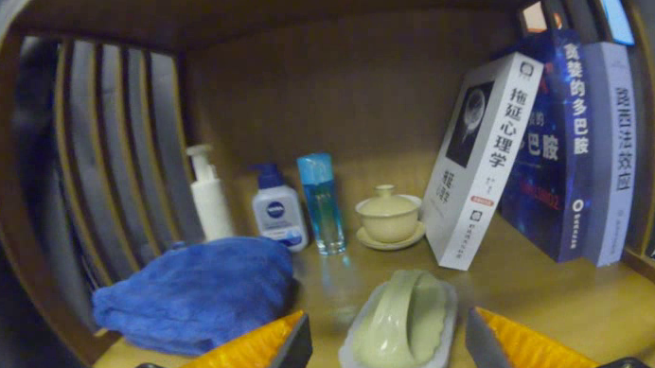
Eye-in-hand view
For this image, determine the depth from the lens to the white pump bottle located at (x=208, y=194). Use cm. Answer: 39.5 centimetres
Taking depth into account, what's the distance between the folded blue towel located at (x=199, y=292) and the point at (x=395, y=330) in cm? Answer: 15.2 centimetres
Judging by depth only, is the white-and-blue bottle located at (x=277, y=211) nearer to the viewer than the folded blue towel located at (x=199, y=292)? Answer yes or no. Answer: no
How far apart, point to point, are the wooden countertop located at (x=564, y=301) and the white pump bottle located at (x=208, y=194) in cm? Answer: 42.5 centimetres
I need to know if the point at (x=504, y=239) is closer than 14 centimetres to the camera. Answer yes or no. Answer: no
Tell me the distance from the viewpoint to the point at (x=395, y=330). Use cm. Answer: 16.1 centimetres
